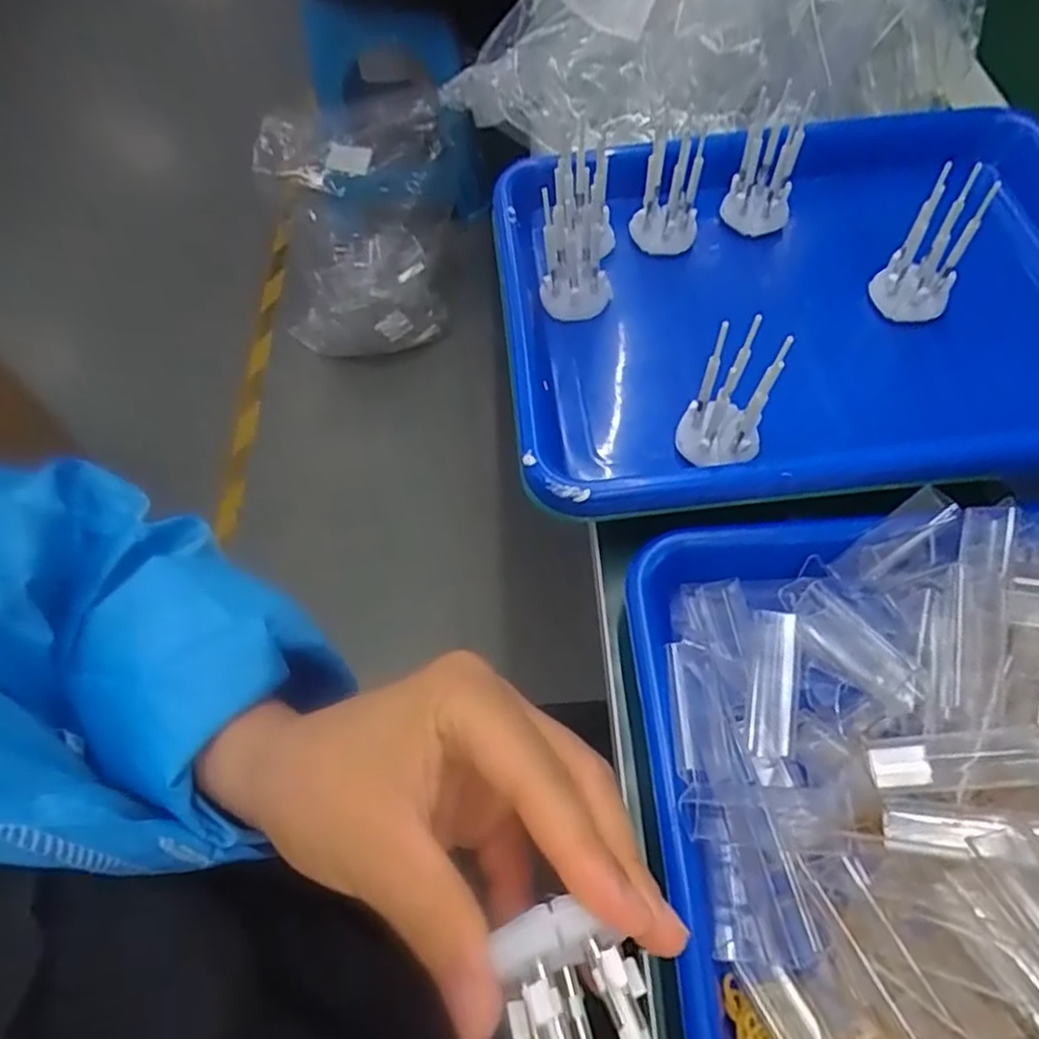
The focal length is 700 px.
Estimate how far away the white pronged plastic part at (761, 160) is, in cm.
40.2
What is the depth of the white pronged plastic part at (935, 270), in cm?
36.3
